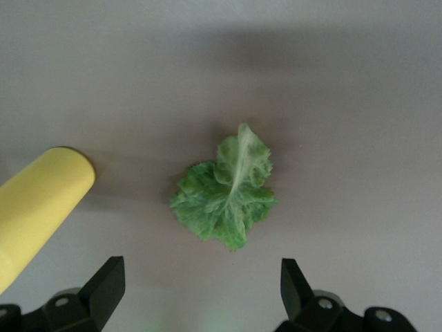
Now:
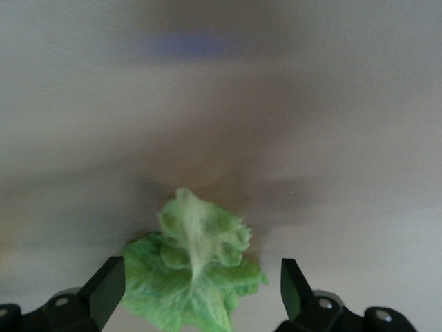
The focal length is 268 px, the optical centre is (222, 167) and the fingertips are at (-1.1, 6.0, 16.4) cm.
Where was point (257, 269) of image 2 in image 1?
[271, 194]
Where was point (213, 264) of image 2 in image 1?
[245, 185]
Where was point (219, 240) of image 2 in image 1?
[254, 164]
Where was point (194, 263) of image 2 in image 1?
[236, 178]
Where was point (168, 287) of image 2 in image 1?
[212, 198]
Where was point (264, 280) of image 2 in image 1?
[275, 202]
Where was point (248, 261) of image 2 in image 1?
[266, 190]
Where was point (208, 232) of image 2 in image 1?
[251, 154]
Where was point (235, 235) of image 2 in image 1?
[263, 165]
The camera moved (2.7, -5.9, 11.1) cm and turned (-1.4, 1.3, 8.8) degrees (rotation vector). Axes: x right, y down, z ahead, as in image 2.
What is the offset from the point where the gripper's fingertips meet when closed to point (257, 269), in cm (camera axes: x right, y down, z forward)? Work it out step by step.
Match in image 1: (271, 194)
Lens distortion: small
Corrected for the turn = (271, 194) rotated by (1.4, -1.3, -8.8) degrees = (268, 180)
Parallax in y = 180 - 269 = -89 px
Pixels from centre = 180 - 167 = 13 px
Depth = (focal length * move down - pixels from centre * move ahead) / parallax = (268 * (-5.9) - 13 * 11.1) / (-89) = (-1581.2 - 144.3) / (-89) = -1725.5 / (-89) = 19.4 cm
Right of the camera = (x - centre x) * depth / focal length = (257 - 222) * 19.4 / 268 = 2.5 cm
Down from the camera = (y - centre y) * depth / focal length = (269 - 167) * 19.4 / 268 = 7.4 cm
From the fingertips = (right, down, depth) - fingertips = (2.5, 7.4, 19.4) - (-1.1, 6.0, 16.4) = (3.6, 1.4, 3.0) cm
Is that point where the fingertips would close? no
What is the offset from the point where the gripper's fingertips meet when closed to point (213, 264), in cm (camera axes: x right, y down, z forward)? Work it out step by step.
Match in image 1: (245, 185)
Lens distortion: small
Corrected for the turn = (245, 185) rotated by (1.4, -1.3, -8.8) degrees = (241, 175)
Parallax in y = 175 - 264 = -89 px
Pixels from centre = 175 - 167 = 8 px
Depth = (focal length * move down - pixels from centre * move ahead) / parallax = (268 * (-5.9) - 8 * 11.1) / (-89) = (-1581.2 - 88.8) / (-89) = -1670 / (-89) = 18.8 cm
Right of the camera = (x - centre x) * depth / focal length = (213 - 222) * 18.8 / 268 = -0.6 cm
Down from the camera = (y - centre y) * depth / focal length = (264 - 167) * 18.8 / 268 = 6.8 cm
From the fingertips = (right, down, depth) - fingertips = (-0.6, 6.8, 18.8) - (-1.1, 6.0, 16.4) = (0.5, 0.8, 2.4) cm
Is that point where the fingertips would close? no
